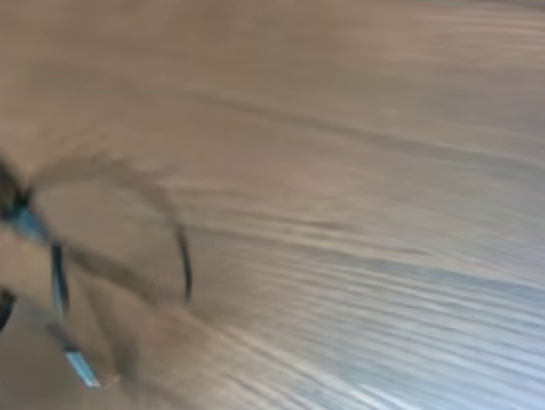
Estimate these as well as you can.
Distance of the spot at pixel (410, 195) from the lens? Measure in centimeters. Return JSON. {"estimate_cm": 57.3}
Of the two, the spot at pixel (456, 83) and the spot at pixel (32, 117), which is closest to the camera? Return JSON. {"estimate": "spot at pixel (456, 83)"}
distance camera the spot at pixel (488, 123)
Measure in centimeters. Return JSON. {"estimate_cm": 58.1}
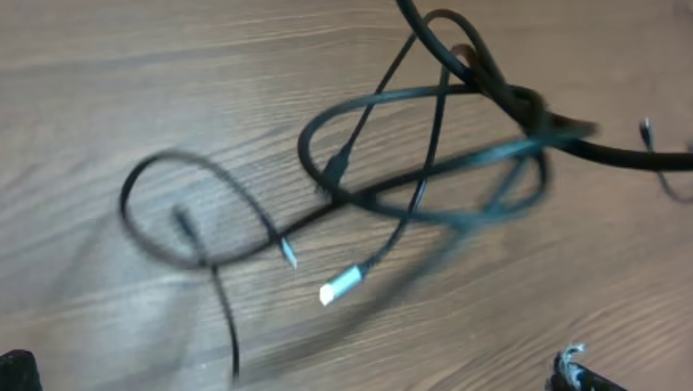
Distance of the spot at pixel (204, 93) from the lens? Measure in centimeters. Return JSON. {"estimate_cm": 50.0}
Of the two, the spot at pixel (623, 248) and the spot at pixel (191, 39), which is closest to the camera? Return JSON. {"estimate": "spot at pixel (191, 39)"}
distance camera the spot at pixel (293, 125)
Measure in centimeters. Return JSON. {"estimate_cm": 53.3}
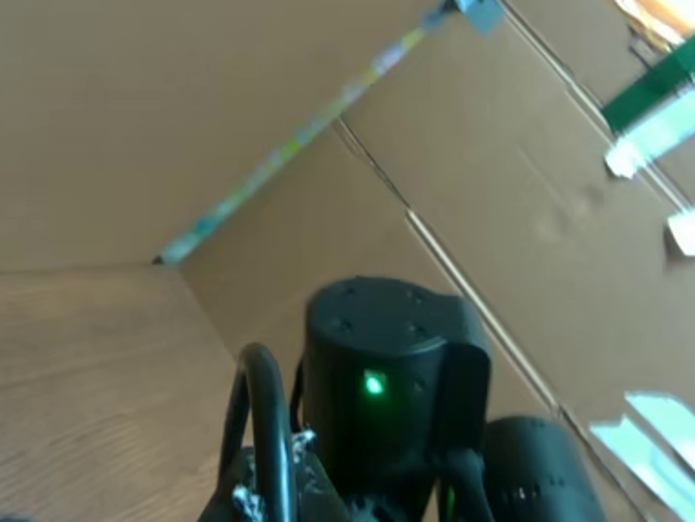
Distance of the spot at pixel (354, 225) from the lens? Measure in centimeters. Return JSON. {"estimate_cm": 105.1}
Of the two, the spot at pixel (639, 449) and the spot at pixel (70, 508), which is closest to the camera? Return JSON. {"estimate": "spot at pixel (70, 508)"}
distance camera the spot at pixel (369, 263)
Measure in centimeters. Return JSON. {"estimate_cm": 104.4}
